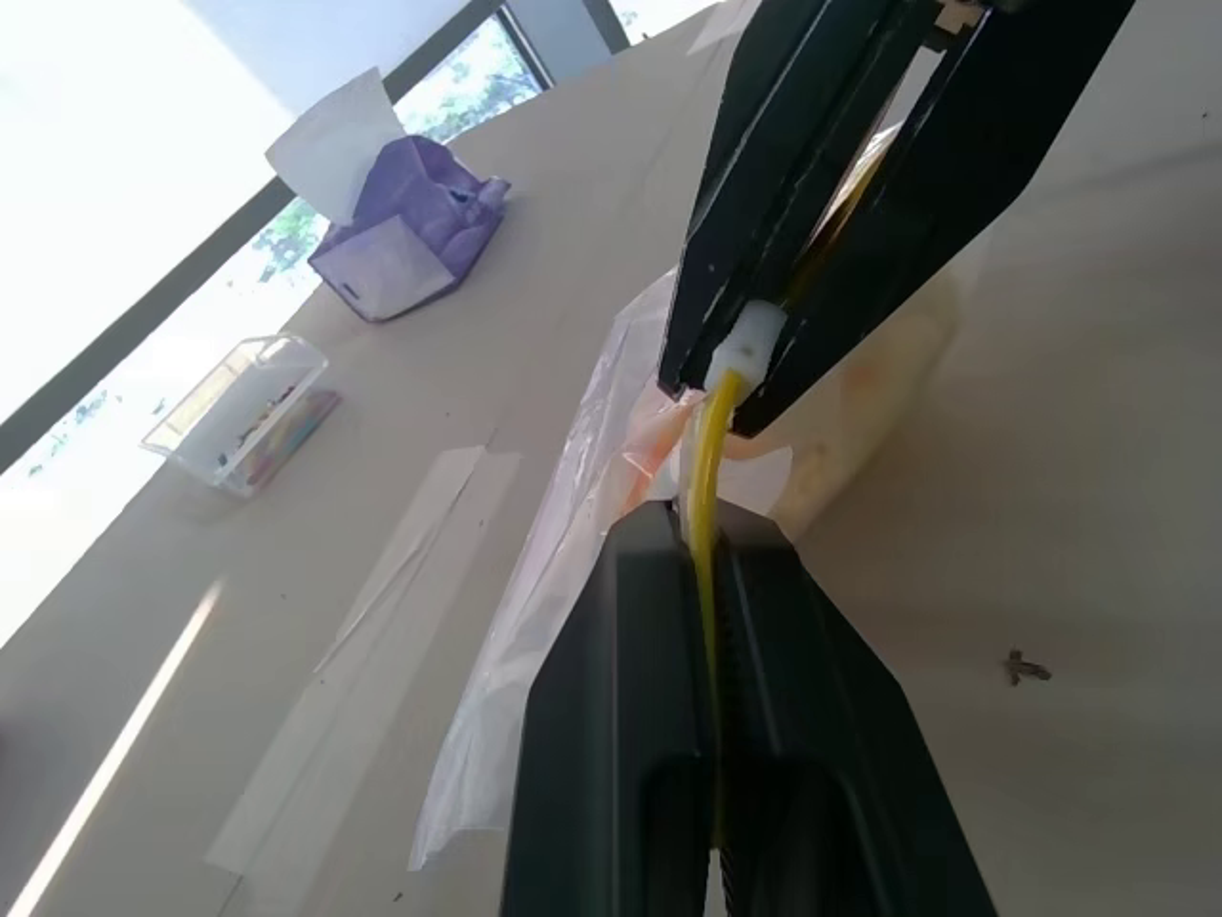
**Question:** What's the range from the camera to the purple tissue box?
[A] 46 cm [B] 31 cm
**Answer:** A

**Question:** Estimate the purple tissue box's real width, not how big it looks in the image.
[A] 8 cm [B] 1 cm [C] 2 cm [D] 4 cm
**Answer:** A

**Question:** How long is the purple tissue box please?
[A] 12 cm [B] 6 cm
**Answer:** A

